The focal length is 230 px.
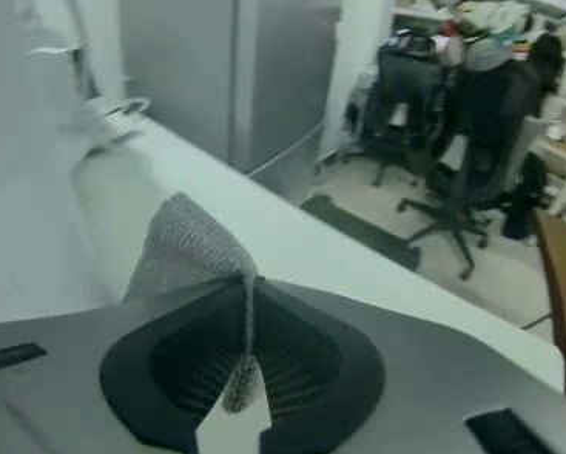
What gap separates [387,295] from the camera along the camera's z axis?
218mm

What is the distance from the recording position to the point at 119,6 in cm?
48.5

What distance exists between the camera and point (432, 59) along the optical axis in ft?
3.99

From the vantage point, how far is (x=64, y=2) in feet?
1.10

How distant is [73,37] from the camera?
446 mm

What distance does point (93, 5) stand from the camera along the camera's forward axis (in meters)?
0.41
